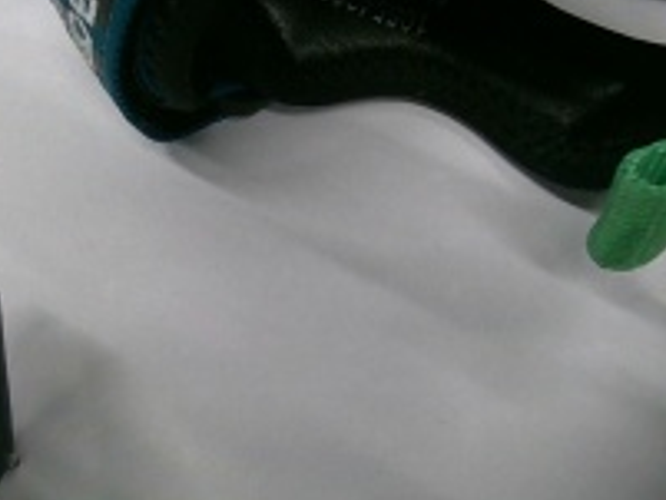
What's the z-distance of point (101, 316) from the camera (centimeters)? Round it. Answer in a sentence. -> Point (101, 316) is at a depth of 10 cm.
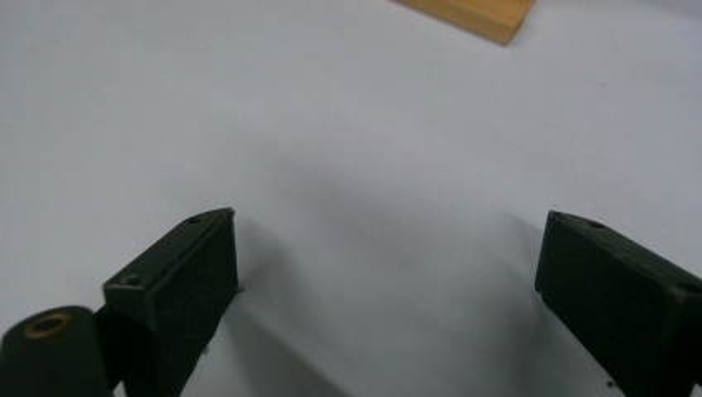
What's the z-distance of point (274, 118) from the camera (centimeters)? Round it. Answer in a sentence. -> Point (274, 118) is at a depth of 14 cm.
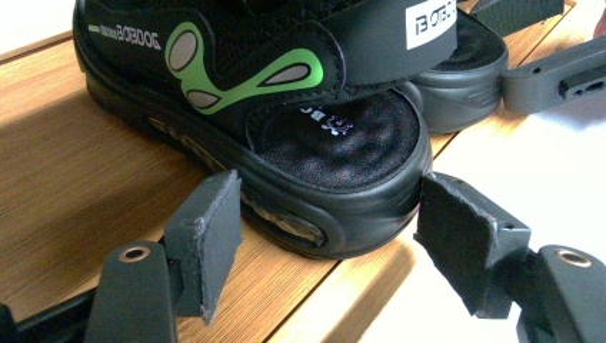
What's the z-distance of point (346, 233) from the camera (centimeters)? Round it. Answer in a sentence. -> Point (346, 233) is at a depth of 10 cm.
